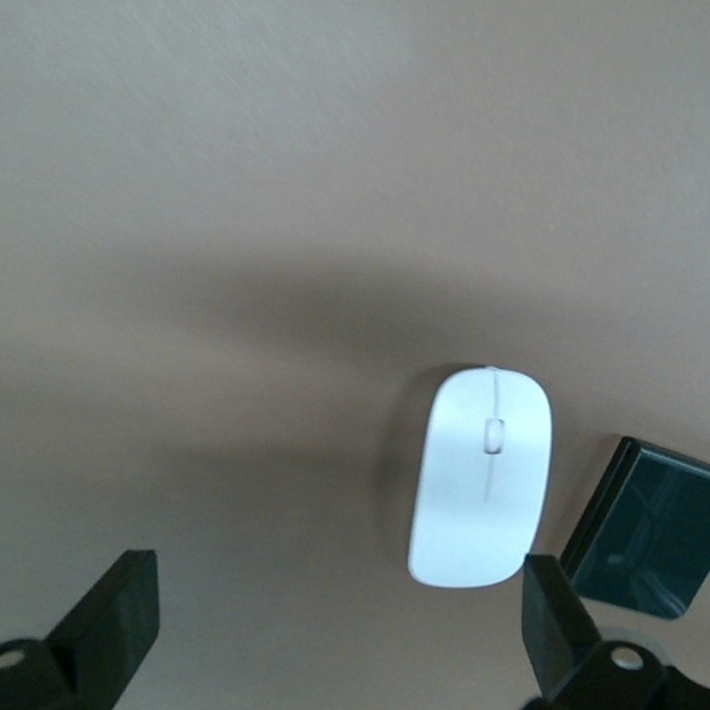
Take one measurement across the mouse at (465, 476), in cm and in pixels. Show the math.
Physical size ≈ 5.8 cm
Edge pixels: (421, 470), (546, 489)
Apparent size = sqrt((546 - 421)^2 + (489 - 470)^2) = 126 px
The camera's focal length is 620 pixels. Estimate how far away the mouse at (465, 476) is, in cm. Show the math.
Distance from the camera = focal length * physical size / apparent size = 620 * 5.8 / 126 = 28.5 cm
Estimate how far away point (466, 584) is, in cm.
28.7
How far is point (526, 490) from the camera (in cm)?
27.2
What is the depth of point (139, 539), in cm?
28.3
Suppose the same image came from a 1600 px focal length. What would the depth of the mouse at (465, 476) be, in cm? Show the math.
Distance from the camera = focal length * physical size / apparent size = 1600 * 5.8 / 126 = 73.7 cm
